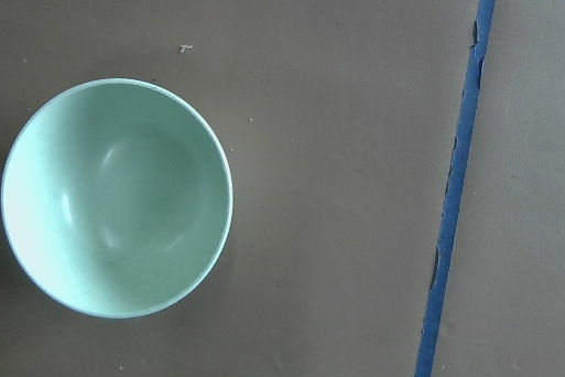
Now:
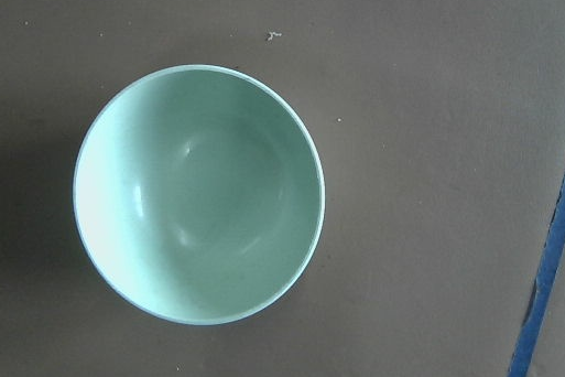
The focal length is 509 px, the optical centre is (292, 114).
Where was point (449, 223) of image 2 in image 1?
[357, 204]
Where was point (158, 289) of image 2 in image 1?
[89, 290]
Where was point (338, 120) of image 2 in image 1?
[250, 120]
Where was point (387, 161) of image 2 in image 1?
[297, 153]
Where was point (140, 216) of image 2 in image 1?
[70, 225]
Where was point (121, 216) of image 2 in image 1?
[52, 227]
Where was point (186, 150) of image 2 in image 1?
[110, 159]
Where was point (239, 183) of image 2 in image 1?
[163, 186]
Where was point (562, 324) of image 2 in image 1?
[464, 285]
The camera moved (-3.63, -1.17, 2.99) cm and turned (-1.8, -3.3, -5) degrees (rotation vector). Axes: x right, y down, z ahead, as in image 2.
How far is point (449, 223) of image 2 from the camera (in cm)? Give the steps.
Same point in image 1: (357, 204)
Lens distortion: small
Without the rotation = (357, 204) rotated by (1.8, 3.3, 5) degrees = (379, 195)
Parallax in x = 379 - 449 = -70 px
Pixels from centre = 379 - 292 = 87 px
Depth = (focal length × move right - pixels from centre × move ahead) / parallax = (509 × (-3.63) - 87 × 2.99) / (-70) = (-1847.67 - 260.13) / (-70) = -2107.8 / (-70) = 30.1 cm
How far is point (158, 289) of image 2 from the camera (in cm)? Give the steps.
Same point in image 1: (89, 290)
Lens distortion: small
Without the rotation = (89, 290) rotated by (1.8, 3.3, 5) degrees = (111, 252)
Parallax in x = 111 - 158 = -47 px
Pixels from centre = 111 - 292 = -181 px
Depth = (focal length × move right - pixels from centre × move ahead) / parallax = (509 × (-3.63) - (-181) × 2.99) / (-47) = (-1847.67 - (-541.19)) / (-47) = -1306.48 / (-47) = 27.8 cm
